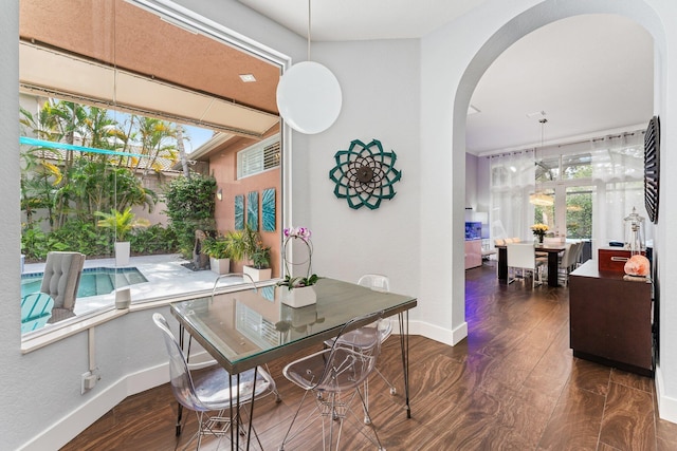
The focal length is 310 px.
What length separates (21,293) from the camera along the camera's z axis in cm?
149

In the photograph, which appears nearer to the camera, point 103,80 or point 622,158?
point 103,80

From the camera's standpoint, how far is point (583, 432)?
1750mm

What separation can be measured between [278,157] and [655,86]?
3189mm

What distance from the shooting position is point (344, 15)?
2.76 metres

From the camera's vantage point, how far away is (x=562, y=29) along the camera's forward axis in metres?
3.10

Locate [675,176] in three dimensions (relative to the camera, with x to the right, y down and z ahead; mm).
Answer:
(2000, -289, 1814)

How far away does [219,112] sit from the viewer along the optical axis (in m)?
2.76

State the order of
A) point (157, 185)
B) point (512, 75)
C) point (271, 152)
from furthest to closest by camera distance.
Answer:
1. point (512, 75)
2. point (271, 152)
3. point (157, 185)

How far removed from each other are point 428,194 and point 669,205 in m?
1.68

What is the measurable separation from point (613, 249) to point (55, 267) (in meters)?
4.28

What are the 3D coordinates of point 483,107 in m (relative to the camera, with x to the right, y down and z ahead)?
(2.47, -2.01, 5.18)

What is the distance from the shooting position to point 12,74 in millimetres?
1446

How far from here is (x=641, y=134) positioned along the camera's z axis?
5875 mm

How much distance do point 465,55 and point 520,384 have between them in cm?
278

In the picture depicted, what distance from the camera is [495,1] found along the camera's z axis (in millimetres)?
2578

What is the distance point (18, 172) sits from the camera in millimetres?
1487

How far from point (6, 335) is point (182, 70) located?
7.18ft

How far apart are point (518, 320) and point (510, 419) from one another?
2.09 m

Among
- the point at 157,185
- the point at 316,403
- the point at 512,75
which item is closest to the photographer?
the point at 316,403

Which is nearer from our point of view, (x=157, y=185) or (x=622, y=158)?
(x=157, y=185)

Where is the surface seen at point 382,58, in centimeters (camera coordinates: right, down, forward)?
(46, -174, 319)

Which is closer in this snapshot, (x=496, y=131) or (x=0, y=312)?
(x=0, y=312)
